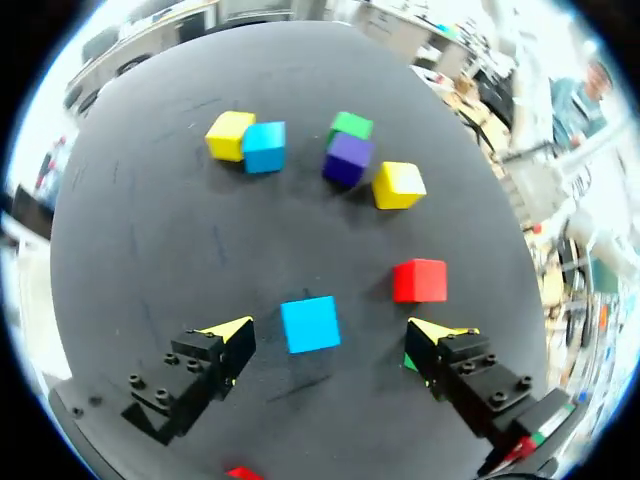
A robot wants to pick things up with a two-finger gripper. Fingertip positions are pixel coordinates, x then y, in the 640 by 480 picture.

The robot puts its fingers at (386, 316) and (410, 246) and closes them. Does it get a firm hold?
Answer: Yes

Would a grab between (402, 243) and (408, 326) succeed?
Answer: Yes

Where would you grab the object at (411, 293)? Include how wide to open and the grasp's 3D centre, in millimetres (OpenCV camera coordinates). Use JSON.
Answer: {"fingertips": [[389, 316], [431, 254]], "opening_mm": 68, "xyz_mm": [67, 32, 159]}

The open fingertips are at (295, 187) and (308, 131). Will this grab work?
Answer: No

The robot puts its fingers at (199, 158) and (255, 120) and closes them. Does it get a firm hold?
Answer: Yes

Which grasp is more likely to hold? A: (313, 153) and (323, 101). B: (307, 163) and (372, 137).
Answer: B

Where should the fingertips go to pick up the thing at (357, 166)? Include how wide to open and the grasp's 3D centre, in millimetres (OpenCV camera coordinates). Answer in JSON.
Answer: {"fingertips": [[313, 147], [373, 160]], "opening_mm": 57, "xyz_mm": [13, -83, 180]}

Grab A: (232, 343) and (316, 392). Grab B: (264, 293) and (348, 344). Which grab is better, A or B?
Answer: B

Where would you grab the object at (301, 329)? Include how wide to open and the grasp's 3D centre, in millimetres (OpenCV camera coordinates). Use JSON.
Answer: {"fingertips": [[269, 327], [344, 314]], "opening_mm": 53, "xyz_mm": [-15, 53, 137]}

